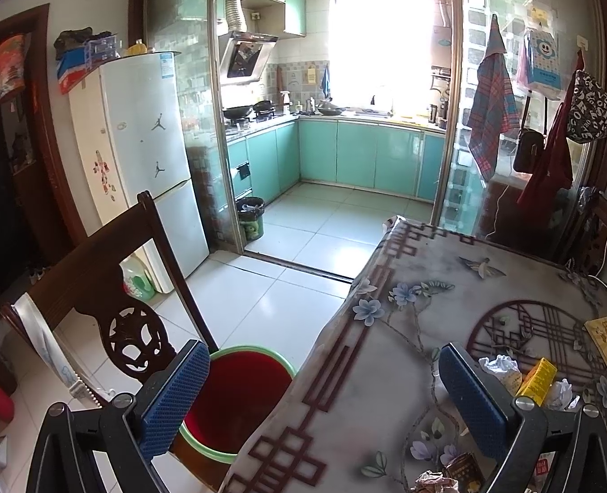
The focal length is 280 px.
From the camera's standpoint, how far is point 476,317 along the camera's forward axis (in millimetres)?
452

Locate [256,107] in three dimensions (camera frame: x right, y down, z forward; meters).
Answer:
(-0.472, -1.351, 2.413)

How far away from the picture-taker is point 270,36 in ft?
7.131

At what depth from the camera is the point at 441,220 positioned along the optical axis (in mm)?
1222

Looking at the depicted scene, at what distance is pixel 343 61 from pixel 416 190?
1.691 meters

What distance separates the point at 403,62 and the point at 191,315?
2.993 m

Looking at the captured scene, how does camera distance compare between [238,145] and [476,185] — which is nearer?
[476,185]

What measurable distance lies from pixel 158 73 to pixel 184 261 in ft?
3.970

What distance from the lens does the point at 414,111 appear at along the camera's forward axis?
2.529 metres

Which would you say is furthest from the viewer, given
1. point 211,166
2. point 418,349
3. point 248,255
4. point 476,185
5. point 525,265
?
point 248,255

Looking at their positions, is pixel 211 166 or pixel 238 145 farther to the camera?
pixel 238 145

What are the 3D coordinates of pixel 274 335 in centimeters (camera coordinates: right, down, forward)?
(-15.4, 45.8, 137.3)

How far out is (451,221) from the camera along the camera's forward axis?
120.2cm

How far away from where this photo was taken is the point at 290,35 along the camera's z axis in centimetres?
244.5

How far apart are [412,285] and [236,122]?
2144 mm

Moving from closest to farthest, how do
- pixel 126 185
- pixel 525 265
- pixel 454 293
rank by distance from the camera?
1. pixel 454 293
2. pixel 525 265
3. pixel 126 185

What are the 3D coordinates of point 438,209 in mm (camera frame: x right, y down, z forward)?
(628, -180, 1179)

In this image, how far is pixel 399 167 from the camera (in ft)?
8.161

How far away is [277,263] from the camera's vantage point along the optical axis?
187.4 centimetres

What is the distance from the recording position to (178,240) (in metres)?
1.659

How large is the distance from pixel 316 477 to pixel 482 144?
114.7cm

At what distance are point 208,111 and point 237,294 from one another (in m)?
1.142

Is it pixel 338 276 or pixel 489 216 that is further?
pixel 338 276
